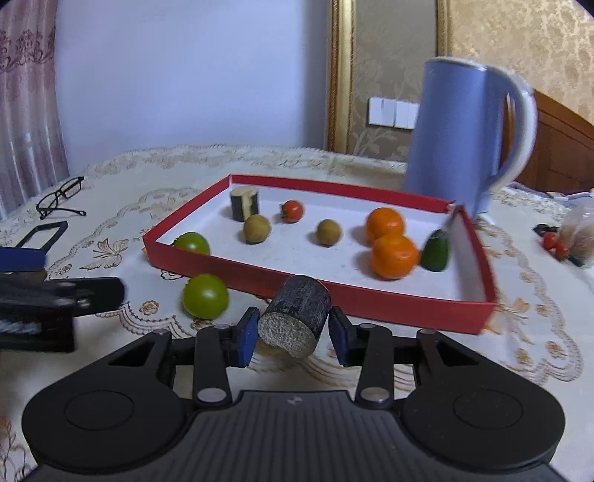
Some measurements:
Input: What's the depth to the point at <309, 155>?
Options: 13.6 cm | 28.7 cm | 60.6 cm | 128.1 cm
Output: 60.6 cm
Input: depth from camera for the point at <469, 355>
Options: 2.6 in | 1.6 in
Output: 2.6 in
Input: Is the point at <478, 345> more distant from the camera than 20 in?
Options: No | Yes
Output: No
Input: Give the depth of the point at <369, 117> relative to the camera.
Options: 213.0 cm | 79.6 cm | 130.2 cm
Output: 79.6 cm
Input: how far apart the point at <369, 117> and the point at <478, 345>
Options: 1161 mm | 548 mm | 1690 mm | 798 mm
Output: 798 mm
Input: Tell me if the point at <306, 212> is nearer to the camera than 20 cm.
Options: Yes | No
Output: No
